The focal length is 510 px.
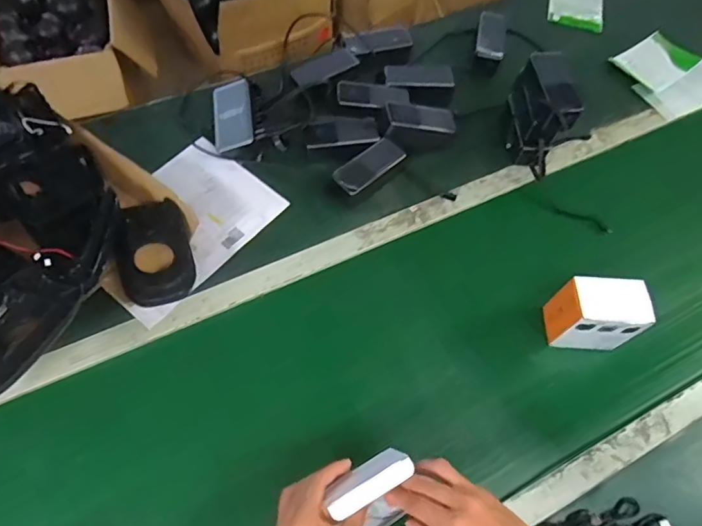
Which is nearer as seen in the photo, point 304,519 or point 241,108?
point 304,519

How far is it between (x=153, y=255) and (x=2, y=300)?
0.185m

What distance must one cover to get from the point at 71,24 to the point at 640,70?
1.589m

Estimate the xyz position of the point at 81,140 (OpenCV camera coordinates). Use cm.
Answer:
(-39.5, -18.0, 73.3)

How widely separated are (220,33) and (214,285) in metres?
1.165

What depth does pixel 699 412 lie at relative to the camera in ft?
2.361

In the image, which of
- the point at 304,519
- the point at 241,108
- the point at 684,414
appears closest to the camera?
the point at 304,519

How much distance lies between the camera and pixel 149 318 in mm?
722

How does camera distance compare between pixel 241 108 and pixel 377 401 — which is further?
pixel 241 108

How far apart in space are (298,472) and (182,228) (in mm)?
394

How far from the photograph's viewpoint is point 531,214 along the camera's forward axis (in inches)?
36.34

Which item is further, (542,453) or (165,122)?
(165,122)

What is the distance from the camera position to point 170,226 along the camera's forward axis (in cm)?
72.5

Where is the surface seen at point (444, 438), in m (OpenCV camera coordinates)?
(0.128, 0.240, 0.698)

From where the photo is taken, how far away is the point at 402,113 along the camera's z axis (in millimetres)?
842

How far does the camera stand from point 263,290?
0.754 meters

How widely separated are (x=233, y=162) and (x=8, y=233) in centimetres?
34.3

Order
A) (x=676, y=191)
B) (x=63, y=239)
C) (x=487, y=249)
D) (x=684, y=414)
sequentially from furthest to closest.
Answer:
1. (x=676, y=191)
2. (x=487, y=249)
3. (x=684, y=414)
4. (x=63, y=239)

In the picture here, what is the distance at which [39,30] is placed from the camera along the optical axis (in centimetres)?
147.6

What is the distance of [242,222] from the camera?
0.814 metres

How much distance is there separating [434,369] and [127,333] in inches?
17.34

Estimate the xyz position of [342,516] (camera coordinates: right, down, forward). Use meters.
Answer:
(-0.008, 0.243, 0.488)

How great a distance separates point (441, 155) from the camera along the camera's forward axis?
0.906 meters
